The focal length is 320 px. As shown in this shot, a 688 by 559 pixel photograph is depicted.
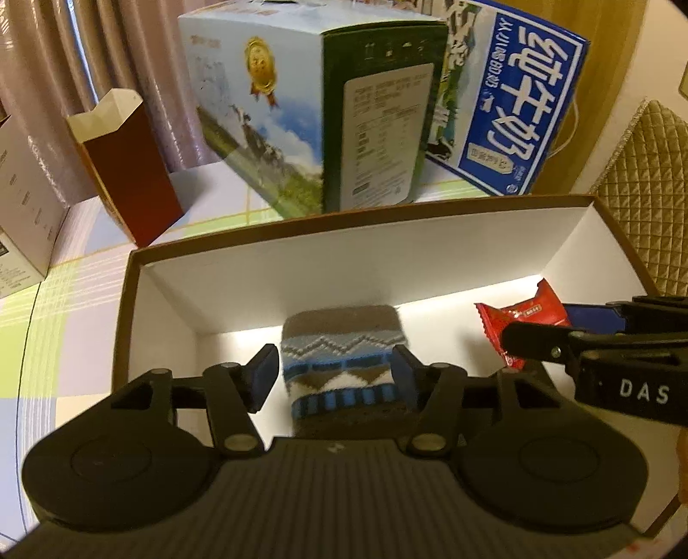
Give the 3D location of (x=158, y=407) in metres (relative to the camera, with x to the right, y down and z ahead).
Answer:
(-0.046, 0.035, 0.069)

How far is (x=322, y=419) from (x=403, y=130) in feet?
0.734

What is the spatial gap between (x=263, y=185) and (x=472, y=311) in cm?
23.8

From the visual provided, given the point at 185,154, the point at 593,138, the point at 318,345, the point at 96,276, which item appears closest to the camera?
the point at 318,345

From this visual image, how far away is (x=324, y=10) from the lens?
17.6 centimetres

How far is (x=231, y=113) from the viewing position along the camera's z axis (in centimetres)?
27.8

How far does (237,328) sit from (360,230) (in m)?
0.133

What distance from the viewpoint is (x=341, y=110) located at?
0.184m

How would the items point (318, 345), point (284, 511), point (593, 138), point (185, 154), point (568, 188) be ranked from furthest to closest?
point (185, 154) → point (568, 188) → point (593, 138) → point (318, 345) → point (284, 511)

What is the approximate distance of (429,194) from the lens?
1.163ft

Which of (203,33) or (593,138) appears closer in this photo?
(203,33)

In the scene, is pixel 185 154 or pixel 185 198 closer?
pixel 185 198

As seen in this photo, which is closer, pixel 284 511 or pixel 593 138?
pixel 284 511

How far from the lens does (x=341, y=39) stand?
14.4cm

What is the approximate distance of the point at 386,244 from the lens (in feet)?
0.639

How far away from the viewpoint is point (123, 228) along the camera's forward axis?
11.22 inches

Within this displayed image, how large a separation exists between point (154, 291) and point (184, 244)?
0.041m

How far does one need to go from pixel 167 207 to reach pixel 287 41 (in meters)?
0.223

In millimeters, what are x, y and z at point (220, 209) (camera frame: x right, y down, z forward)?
(-128, -70, 336)

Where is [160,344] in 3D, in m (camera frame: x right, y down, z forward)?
(-0.107, 0.044, 0.171)

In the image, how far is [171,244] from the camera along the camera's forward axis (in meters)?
0.159

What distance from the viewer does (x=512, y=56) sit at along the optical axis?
0.224m

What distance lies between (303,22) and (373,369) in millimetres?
226
